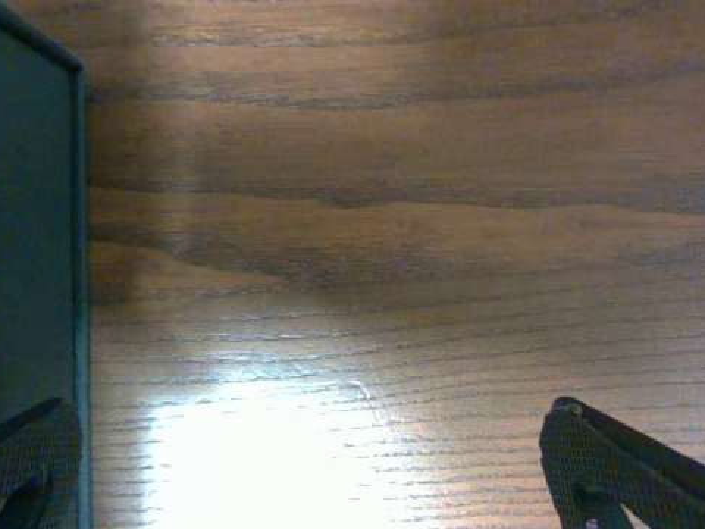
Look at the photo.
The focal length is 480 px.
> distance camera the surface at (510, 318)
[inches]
5.3 inches
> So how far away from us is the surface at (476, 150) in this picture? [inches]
5.2 inches
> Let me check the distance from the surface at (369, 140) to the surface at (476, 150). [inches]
1.1 inches
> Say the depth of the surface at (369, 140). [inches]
5.1 inches
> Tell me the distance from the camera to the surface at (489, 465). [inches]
5.4 inches
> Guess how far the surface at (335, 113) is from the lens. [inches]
5.0 inches
